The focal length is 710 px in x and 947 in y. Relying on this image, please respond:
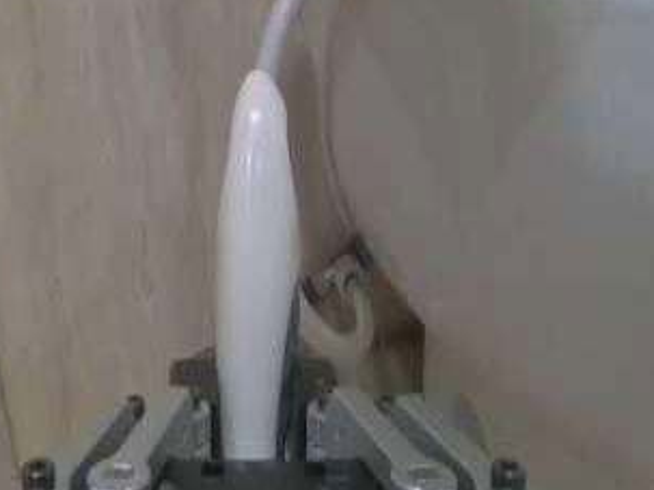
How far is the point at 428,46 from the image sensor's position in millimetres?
424

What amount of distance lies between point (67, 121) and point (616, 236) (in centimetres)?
51.5

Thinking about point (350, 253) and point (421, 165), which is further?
point (350, 253)

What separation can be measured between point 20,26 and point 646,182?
0.492 metres

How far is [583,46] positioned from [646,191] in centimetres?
5.1

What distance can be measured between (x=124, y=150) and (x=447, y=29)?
388 millimetres

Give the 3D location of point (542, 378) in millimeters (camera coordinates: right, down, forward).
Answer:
(104, 49, 373)

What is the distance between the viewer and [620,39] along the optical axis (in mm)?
283

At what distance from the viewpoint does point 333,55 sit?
58.5 cm

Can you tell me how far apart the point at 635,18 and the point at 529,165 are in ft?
0.252

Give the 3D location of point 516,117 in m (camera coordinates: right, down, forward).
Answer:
(0.087, -0.046, 0.345)

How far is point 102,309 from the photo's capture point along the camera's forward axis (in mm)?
711

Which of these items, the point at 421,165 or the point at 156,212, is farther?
the point at 156,212

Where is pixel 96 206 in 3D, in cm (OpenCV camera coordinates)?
(-23.5, -2.8, 67.9)

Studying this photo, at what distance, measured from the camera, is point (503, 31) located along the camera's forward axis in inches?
13.71

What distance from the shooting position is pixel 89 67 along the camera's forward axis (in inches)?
25.21

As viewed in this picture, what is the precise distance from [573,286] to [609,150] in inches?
2.17

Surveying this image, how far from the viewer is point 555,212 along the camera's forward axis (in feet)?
1.077

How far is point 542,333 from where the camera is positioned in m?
0.362

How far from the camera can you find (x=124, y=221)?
0.698 meters
